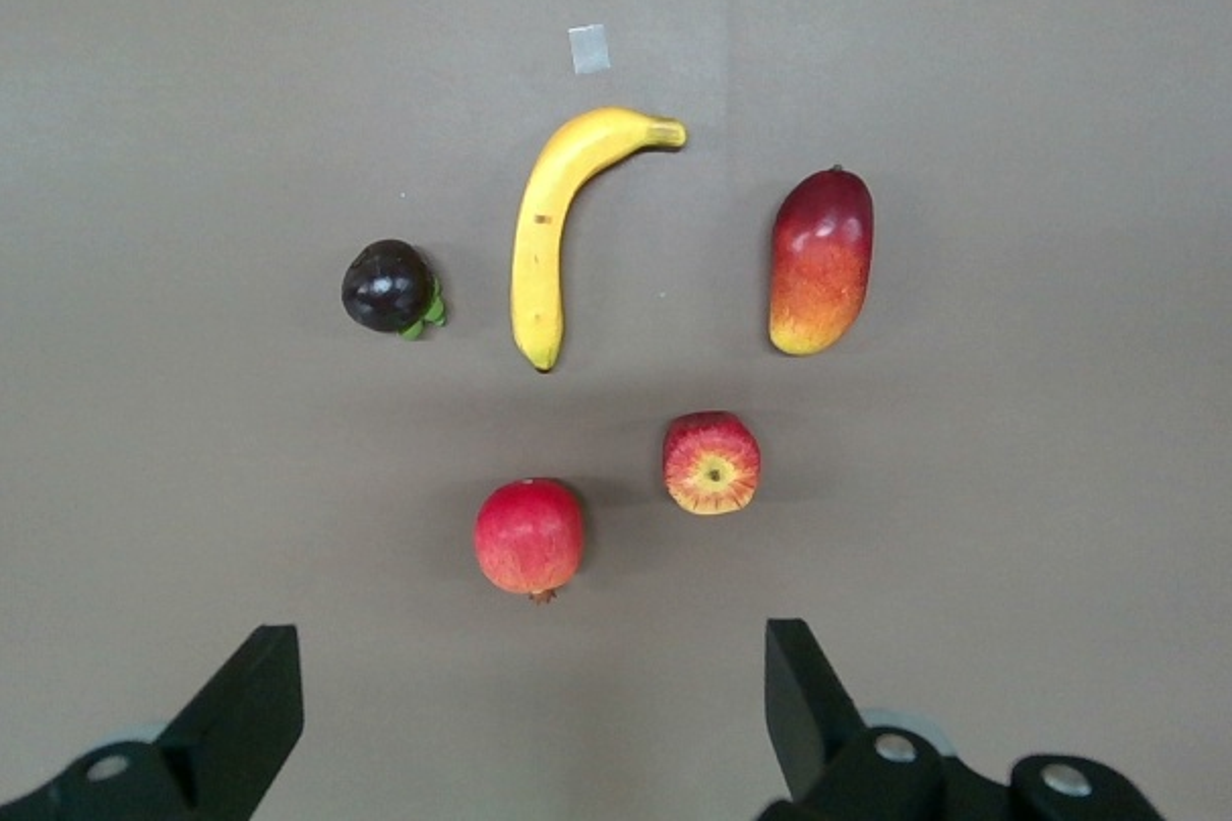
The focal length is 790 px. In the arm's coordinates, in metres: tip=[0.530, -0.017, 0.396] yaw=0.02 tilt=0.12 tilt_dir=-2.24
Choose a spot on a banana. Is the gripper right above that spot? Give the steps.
Banana: at (606, 135)
Where the gripper would land: (617, 327)
Gap right in the image ≈ -0.004 m
Gap up in the image ≈ 0.130 m
Image right, in the arm's axes = (cos(yaw), sin(yaw)) = (cos(0.02), sin(0.02)) = (1.000, 0.020)
Image up, in the arm's axes = (-sin(yaw), cos(yaw)) = (-0.020, 1.000)
Move = gap right × image right + gap up × image up = -0.004 × (1.000, 0.020) + 0.130 × (-0.020, 1.000) = (-0.007, 0.130) m
New position = tip + move = (0.530, -0.017) + (-0.007, 0.130) = (0.523, 0.113) m
Length of the move = √((-0.007)² + 0.130²) = 0.130 m
Lined up (within 0.02 m)? 0.130 ≥ 0.02, so no
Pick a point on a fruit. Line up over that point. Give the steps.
Fruit: at (822, 230)
Where the gripper would land: (617, 327)
Gap right in the image ≈ 0.128 m
Gap up in the image ≈ 0.069 m
Image right, in the arm's axes = (cos(yaw), sin(yaw)) = (cos(0.02), sin(0.02)) = (1.000, 0.020)
Image up, in the arm's axes = (-sin(yaw), cos(yaw)) = (-0.020, 1.000)
Move = gap right × image right + gap up × image up = 0.128 × (1.000, 0.020) + 0.069 × (-0.020, 1.000) = (0.127, 0.072) m
New position = tip + move = (0.530, -0.017) + (0.127, 0.072) = (0.657, 0.055) m
Length of the move = √(0.127² + 0.072²) = 0.146 m
Lined up already (within 0.02 m)? 0.146 ≥ 0.02, so no
